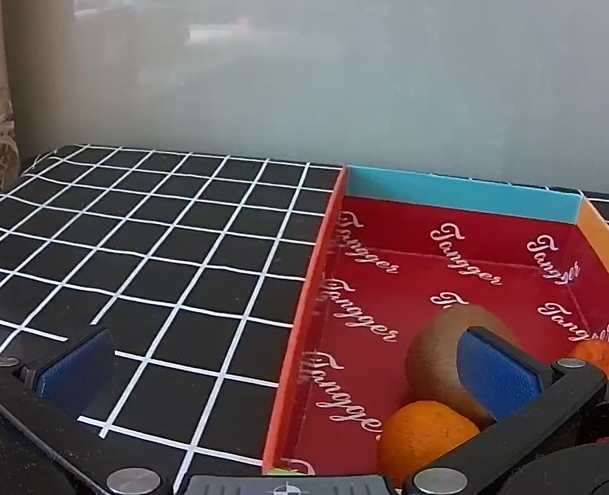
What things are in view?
A red box with white lettering, a brown fruit, orange fruits, a black cloth with a white grid, and a gripper with blue pads.
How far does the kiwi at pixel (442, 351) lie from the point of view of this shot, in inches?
8.1
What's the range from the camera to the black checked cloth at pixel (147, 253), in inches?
13.3
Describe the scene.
A gripper reaches over a surface covered with a black cloth with white grid lines. On the right is an open box with a red, lettered interior and round fruit inside. A plain, pale grey surface fills the background.
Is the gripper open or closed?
It is open.
